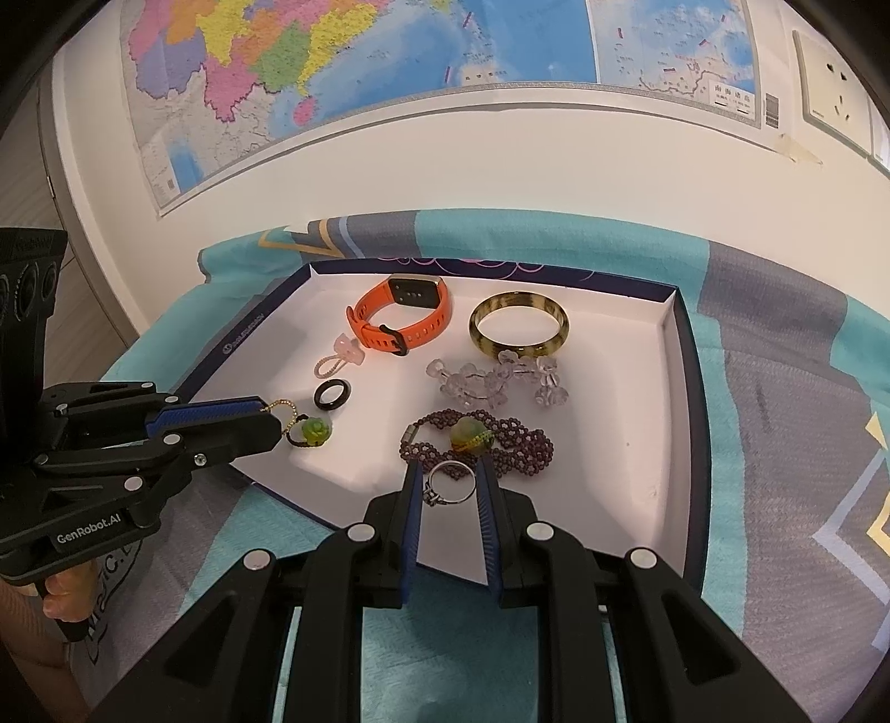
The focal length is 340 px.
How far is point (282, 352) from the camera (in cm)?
23.6
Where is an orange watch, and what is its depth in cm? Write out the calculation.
Pixel: (409, 290)
Edges: (357, 338), (446, 287)
Size in the image = √((446 − 357)² + (338 − 287)²) = 103 px
True size ≈ 6.7 cm
Distance = focal length × true size ÷ size in the image = 340 × 6.7 ÷ 103 = 22.1 cm
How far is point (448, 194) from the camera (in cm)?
27.3
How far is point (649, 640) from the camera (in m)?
0.04
